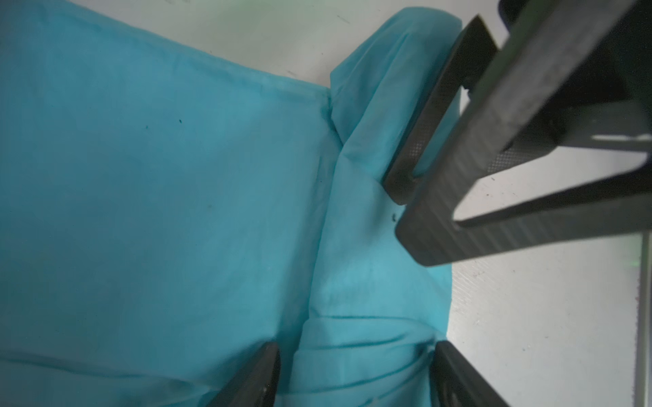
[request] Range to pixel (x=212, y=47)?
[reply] 7.9 inches
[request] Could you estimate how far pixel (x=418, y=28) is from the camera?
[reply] 4.0 inches
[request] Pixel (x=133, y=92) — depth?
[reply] 5.5 inches
